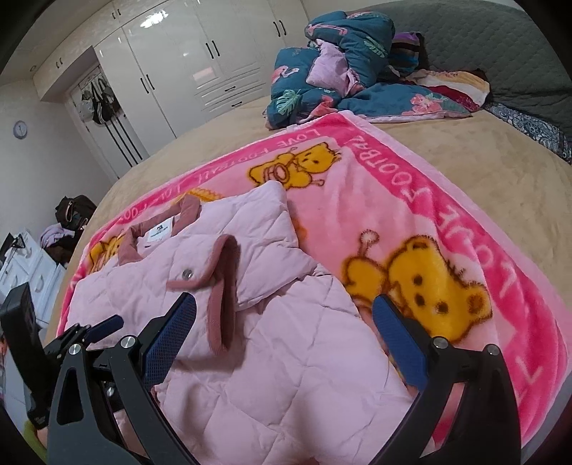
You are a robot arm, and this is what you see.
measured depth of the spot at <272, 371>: 17.8 centimeters.
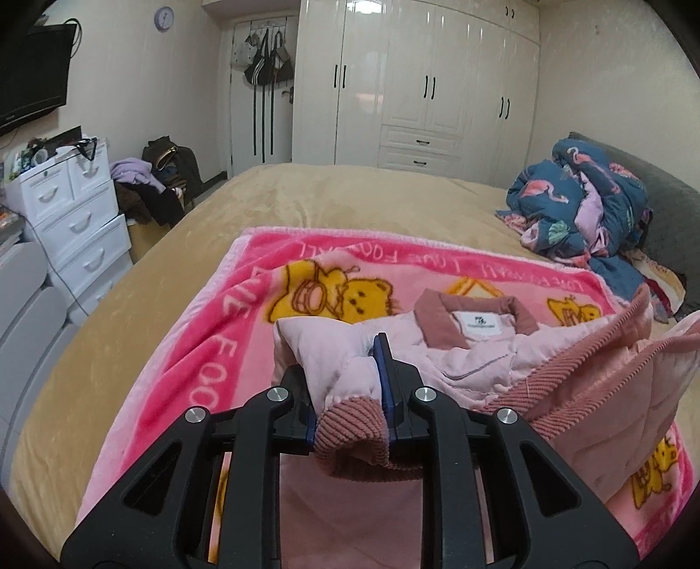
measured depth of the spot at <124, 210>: 97.3 centimeters.
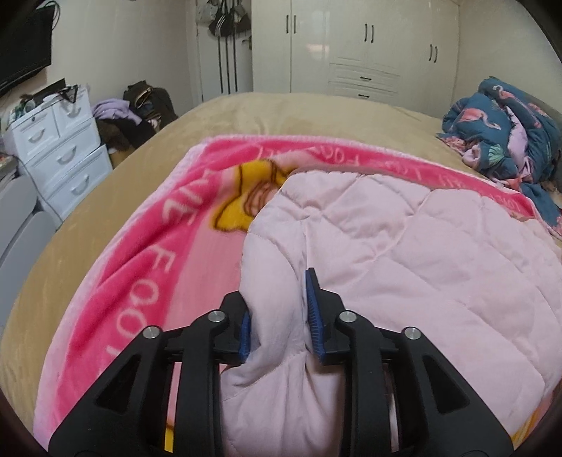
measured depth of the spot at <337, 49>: 160.5 centimeters.
